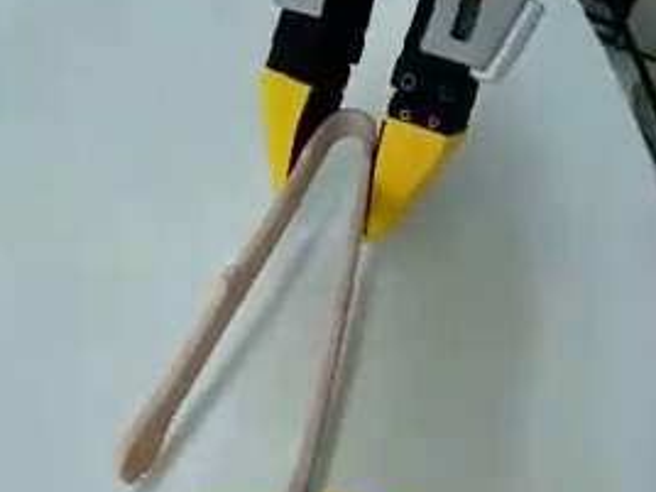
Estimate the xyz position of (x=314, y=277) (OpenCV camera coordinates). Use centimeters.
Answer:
(-0.5, 1.1, 18.6)

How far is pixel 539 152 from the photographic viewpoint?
0.851ft

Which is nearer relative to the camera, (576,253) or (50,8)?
(576,253)

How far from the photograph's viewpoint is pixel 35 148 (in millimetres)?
227

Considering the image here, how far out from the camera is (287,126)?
0.575 feet

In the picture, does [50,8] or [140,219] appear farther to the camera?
[50,8]

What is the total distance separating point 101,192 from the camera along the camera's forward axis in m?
0.21

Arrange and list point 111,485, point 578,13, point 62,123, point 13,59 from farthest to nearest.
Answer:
1. point 578,13
2. point 13,59
3. point 62,123
4. point 111,485

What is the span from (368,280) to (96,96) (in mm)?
188

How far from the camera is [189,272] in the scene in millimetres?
182

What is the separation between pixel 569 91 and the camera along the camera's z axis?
319mm

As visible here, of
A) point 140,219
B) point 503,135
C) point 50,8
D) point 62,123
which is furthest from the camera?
point 50,8

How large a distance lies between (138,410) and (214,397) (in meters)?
0.02

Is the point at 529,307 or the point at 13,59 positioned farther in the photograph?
the point at 13,59

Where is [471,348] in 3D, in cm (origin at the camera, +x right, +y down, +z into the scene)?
(4.9, 3.5, 17.1)

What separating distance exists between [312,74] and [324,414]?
108 mm

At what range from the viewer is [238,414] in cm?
14.7

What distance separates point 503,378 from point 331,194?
10.3 centimetres

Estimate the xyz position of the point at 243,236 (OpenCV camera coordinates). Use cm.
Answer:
(-3.2, -0.4, 19.7)

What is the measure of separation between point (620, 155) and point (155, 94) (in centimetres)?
27.0

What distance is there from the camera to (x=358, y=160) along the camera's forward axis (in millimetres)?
237

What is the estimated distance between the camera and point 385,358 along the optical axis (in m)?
0.17

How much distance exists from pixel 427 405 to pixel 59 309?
12.9 cm
